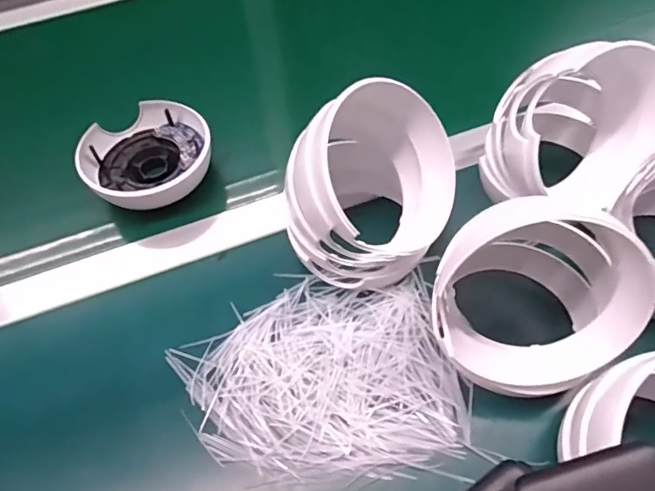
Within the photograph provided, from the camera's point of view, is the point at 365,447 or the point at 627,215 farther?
the point at 627,215

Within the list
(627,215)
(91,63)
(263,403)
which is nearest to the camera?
(263,403)

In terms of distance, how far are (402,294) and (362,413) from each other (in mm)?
99

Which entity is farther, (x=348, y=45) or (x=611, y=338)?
(x=348, y=45)

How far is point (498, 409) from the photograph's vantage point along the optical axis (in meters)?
0.327

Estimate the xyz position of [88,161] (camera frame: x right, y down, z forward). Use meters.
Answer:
(-0.217, -0.075, 0.437)

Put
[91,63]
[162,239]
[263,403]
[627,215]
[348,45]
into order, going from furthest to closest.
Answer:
[348,45]
[91,63]
[162,239]
[627,215]
[263,403]

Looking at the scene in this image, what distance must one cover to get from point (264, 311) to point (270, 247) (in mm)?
69

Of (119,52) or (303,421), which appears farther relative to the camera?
(119,52)

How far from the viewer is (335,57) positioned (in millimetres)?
964

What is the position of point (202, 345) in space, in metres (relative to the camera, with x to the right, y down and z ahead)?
(-0.097, 0.078, 0.363)

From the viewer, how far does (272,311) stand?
1.215 feet

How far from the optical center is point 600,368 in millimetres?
292

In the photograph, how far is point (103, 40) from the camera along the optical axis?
615 millimetres

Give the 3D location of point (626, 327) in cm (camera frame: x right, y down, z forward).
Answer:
(17.6, 4.9, 28.4)

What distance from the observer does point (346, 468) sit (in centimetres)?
30.4

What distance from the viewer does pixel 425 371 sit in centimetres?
33.8

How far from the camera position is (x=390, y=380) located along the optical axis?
33.4 cm

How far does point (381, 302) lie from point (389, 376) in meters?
0.061

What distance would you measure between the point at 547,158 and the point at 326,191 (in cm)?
26.7

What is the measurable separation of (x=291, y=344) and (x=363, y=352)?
5.3 cm

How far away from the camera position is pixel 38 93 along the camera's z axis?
53.3cm

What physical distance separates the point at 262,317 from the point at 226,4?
588mm
